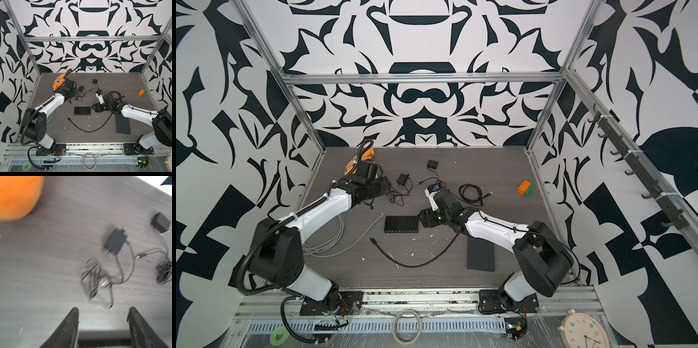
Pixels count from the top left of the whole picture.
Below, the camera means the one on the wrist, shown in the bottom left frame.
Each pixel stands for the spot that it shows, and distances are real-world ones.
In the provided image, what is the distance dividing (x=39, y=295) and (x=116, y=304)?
163 mm

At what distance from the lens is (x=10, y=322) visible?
19.1 cm

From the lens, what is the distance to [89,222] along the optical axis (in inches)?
9.29

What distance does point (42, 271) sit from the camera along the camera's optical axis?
8.16 inches

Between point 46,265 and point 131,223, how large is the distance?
0.795 feet

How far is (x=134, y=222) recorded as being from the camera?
0.852 feet

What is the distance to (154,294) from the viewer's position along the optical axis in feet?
0.795

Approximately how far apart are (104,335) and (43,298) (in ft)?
0.479

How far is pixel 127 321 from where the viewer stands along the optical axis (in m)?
0.222

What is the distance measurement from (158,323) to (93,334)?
0.588 ft

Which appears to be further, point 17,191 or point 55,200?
point 55,200

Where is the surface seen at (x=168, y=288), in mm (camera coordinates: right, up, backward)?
(246, -74, -253)

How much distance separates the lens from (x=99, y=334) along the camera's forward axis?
0.686ft

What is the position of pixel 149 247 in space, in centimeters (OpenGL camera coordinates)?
(19.0, 4.1, -25.8)

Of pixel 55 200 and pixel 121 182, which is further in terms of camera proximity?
pixel 121 182

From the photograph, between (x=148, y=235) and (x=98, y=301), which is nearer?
(x=98, y=301)

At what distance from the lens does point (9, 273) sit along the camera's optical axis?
0.199 m
